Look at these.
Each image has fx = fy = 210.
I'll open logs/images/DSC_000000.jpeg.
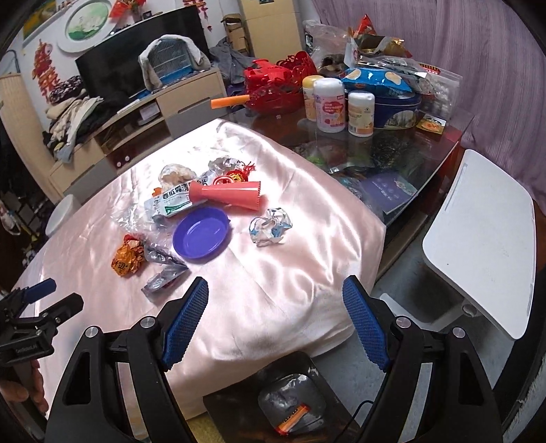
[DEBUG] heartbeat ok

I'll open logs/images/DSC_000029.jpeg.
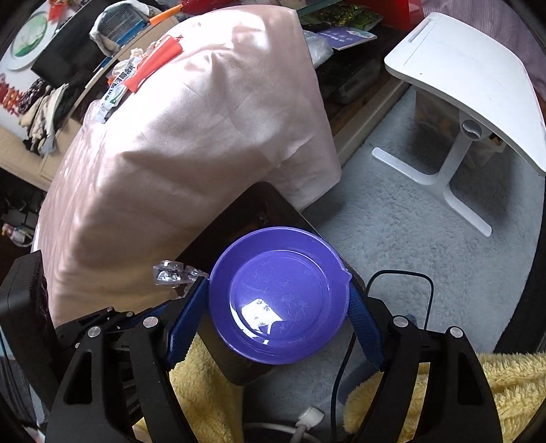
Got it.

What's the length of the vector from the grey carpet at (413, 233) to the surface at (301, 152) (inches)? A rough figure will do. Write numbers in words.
Twelve inches

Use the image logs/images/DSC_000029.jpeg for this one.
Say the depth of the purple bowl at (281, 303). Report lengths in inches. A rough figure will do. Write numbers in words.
Four inches

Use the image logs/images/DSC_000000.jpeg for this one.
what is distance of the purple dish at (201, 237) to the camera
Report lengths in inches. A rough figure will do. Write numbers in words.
Ten inches

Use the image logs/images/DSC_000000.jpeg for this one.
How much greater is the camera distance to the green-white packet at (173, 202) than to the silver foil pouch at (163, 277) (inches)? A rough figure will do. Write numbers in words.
Two inches

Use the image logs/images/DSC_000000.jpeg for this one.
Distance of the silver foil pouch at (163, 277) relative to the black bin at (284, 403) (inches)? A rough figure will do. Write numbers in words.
Ten inches

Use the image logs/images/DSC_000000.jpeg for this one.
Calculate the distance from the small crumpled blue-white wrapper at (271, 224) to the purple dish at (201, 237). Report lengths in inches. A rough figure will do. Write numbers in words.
Four inches

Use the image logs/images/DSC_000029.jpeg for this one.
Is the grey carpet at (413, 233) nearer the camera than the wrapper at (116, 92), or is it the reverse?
The wrapper

